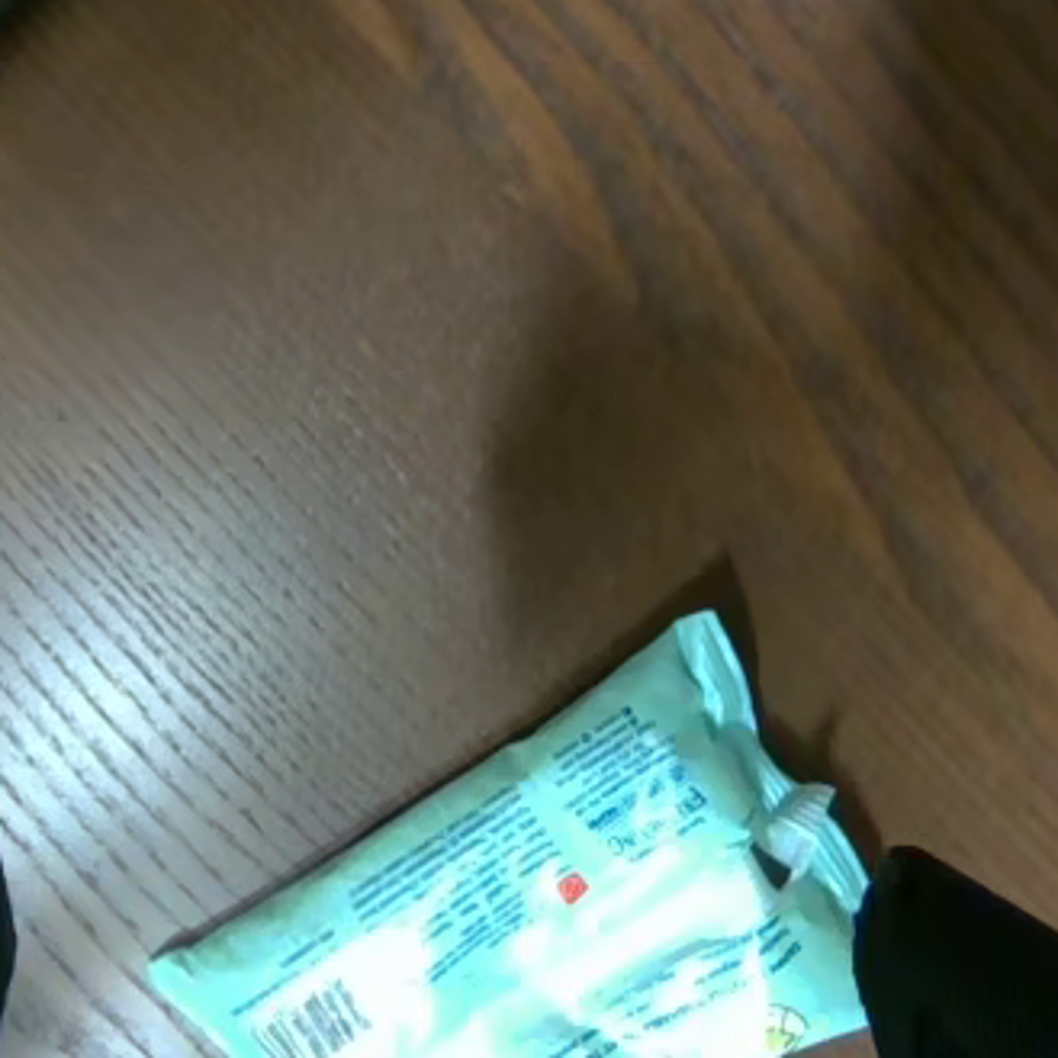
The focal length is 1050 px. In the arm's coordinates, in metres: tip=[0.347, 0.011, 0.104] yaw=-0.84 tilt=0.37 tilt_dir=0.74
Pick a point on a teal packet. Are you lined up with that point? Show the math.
Teal packet: at (541, 956)
Where the gripper would land: (423, 658)
Gap right in the image: about 0.023 m
Gap up in the image: about -0.053 m
Image right, in the arm's axes = (cos(yaw), sin(yaw)) = (cos(-0.84), sin(-0.84)) = (0.667, -0.745)
Image up, in the arm's axes = (-sin(yaw), cos(yaw)) = (0.745, 0.667)
Move = gap right * image right + gap up * image up = 0.023 * (0.667, -0.745) + (-0.053) * (0.745, 0.667) = (-0.024, -0.052) m
New position = tip + move = (0.347, 0.011) + (-0.024, -0.052) = (0.323, -0.041) m
Distance to move = sqrt((-0.024)^2 + (-0.052)^2) = 0.057 m
Lined up (within 0.02 m)? 0.057 >= 0.02, so no
